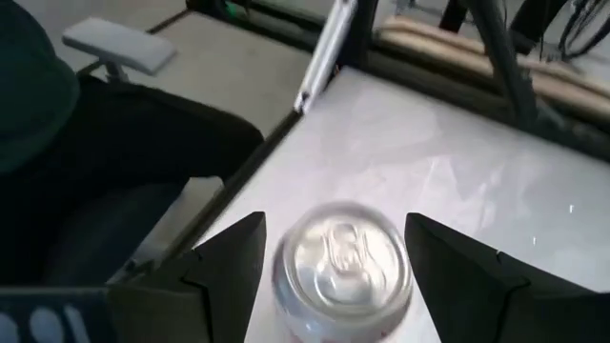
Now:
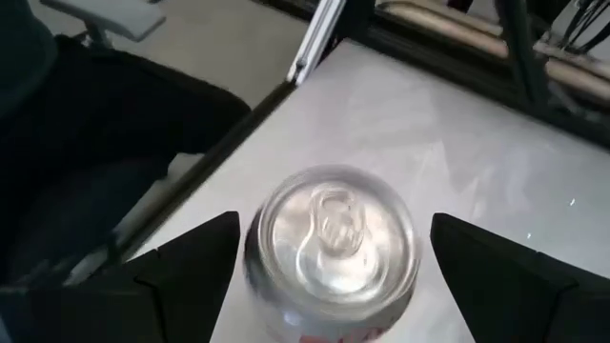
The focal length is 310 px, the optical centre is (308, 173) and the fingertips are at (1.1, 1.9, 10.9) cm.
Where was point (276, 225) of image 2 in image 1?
[297, 252]
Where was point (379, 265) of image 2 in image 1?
[380, 281]
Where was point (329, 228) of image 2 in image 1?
[339, 254]
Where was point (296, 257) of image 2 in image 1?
[314, 277]
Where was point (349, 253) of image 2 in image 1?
[356, 274]
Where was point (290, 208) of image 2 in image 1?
[307, 238]
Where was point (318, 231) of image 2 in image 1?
[331, 256]
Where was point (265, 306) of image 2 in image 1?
[290, 317]
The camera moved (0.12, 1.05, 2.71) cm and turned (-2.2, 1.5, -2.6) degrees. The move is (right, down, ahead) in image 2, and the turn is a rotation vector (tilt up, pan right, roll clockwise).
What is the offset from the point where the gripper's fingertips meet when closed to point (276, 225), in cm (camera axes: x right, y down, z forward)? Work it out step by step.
Match in image 1: (297, 252)
Lens distortion: small
With the camera's turn undone = (297, 252) rotated by (2.2, -1.5, 2.6) degrees = (286, 239)
Parallax in y = 239 - 225 = 14 px
Pixels from centre = 239 - 173 = 66 px
Depth = (focal length * move down - pixels from centre * move ahead) / parallax = (310 * 1.05 - 66 * 2.71) / 14 = (325.5 - 178.86) / 14 = 146.64 / 14 = 10.5 cm
Right of the camera = (x - centre x) * depth / focal length = (276 - 308) * 10.5 / 310 = -1.1 cm
Down from the camera = (y - centre y) * depth / focal length = (225 - 173) * 10.5 / 310 = 1.8 cm
Offset = (right, down, depth) - fingertips = (-1.1, 1.8, 10.5) - (1.1, 1.9, 10.9) = (-2.2, -0.1, -0.4) cm
Between the fingers? maybe
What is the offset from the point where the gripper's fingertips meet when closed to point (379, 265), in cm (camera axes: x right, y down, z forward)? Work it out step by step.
Match in image 1: (380, 281)
Lens distortion: small
With the camera's turn undone = (380, 281) rotated by (2.2, -1.5, 2.6) degrees = (366, 270)
Parallax in x = 366 - 379 = -13 px
Pixels from centre = 366 - 308 = 58 px
Depth = (focal length * move right - pixels from centre * move ahead) / parallax = (310 * 0.12 - 58 * 2.71) / (-13) = (37.2 - 157.18) / (-13) = -119.98 / (-13) = 9.2 cm
Right of the camera = (x - centre x) * depth / focal length = (379 - 308) * 9.2 / 310 = 2.1 cm
Down from the camera = (y - centre y) * depth / focal length = (265 - 173) * 9.2 / 310 = 2.7 cm
Offset = (right, down, depth) - fingertips = (2.1, 2.7, 9.2) - (1.1, 1.9, 10.9) = (1.0, 0.8, -1.7) cm
Between the fingers? yes
